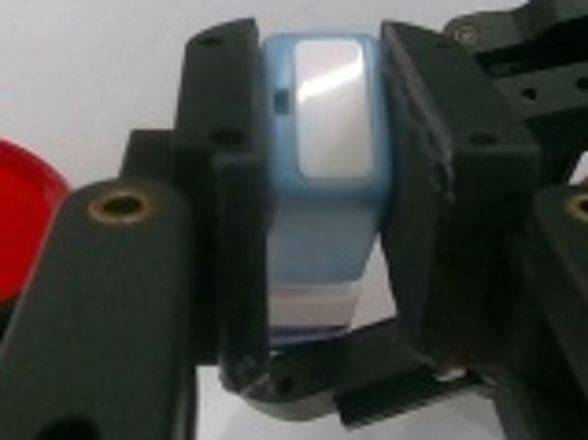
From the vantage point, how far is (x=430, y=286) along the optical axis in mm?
92

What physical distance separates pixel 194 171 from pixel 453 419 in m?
0.158

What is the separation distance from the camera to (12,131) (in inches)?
9.79

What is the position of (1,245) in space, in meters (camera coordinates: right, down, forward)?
(-0.077, 0.007, 0.209)

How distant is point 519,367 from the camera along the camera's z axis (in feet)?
0.287

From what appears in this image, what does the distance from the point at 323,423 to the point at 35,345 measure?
0.525 feet

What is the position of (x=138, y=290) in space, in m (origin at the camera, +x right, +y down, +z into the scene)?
(-0.013, 0.006, 0.068)

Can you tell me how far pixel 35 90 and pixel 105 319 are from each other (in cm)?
21.5

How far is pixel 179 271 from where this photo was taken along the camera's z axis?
0.071 m

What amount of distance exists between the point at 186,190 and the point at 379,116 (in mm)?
33

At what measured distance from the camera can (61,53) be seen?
274mm

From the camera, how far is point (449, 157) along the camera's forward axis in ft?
0.280

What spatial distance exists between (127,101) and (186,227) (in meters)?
0.199

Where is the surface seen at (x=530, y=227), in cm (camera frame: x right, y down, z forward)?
(2.3, 0.1, 8.1)

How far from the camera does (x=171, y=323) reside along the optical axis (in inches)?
2.57

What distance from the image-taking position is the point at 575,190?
83 millimetres

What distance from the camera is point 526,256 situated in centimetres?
8.3

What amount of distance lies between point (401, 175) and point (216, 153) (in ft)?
0.091
